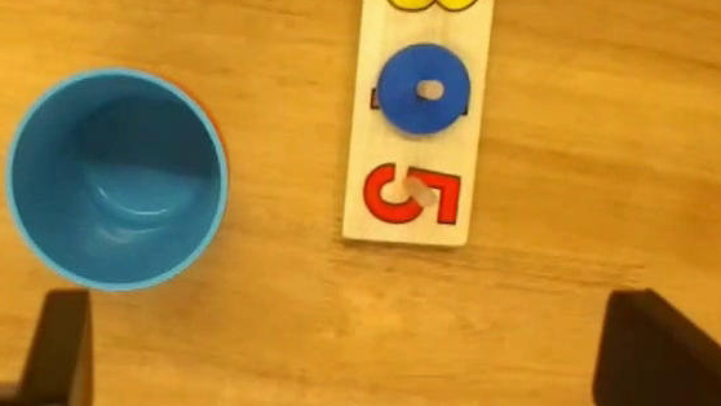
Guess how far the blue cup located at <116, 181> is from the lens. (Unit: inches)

Roughly 16.3 in from the viewpoint.

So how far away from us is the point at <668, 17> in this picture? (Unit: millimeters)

429 mm or so.

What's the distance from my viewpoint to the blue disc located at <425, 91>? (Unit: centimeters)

The depth is 39.2 cm.

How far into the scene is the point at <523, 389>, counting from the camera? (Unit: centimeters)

Maybe 44.4 cm.

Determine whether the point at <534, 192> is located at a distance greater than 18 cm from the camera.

yes

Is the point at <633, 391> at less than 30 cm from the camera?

yes

